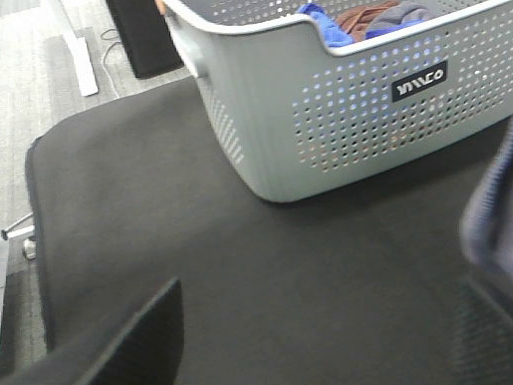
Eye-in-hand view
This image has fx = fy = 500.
| the white basket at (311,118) forward distance from tips along the gripper's pointing direction | 12 inches |
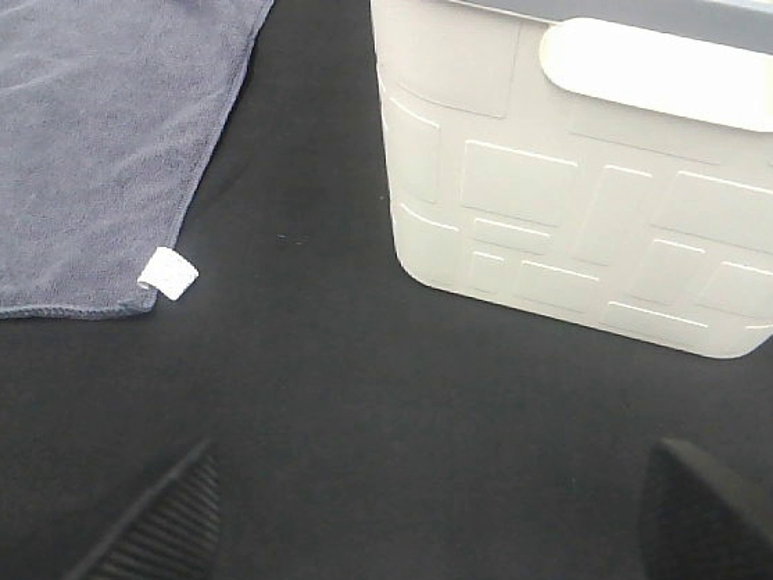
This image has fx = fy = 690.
| the white basket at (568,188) forward distance from tips along the gripper's pointing direction | 7 inches |
